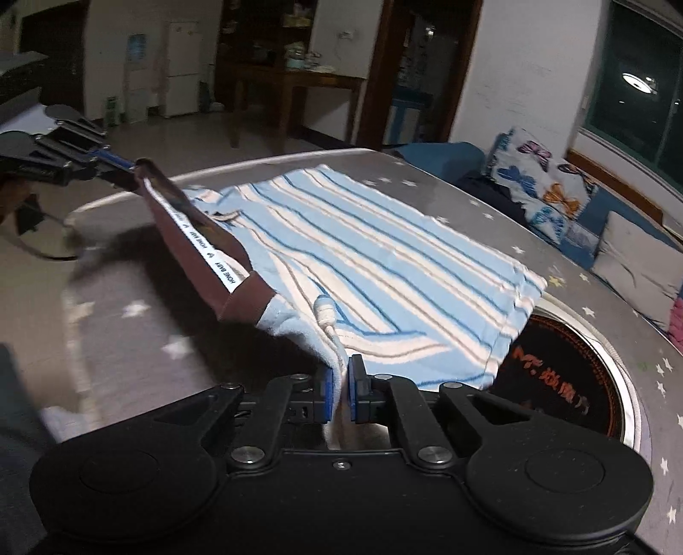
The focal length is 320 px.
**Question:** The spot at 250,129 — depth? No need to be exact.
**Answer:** 320 cm

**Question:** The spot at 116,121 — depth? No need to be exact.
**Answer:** 312 cm

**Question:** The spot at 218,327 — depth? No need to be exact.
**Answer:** 25 cm

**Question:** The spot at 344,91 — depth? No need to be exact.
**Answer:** 234 cm

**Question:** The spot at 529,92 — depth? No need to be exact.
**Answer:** 143 cm

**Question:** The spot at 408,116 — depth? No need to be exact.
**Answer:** 324 cm

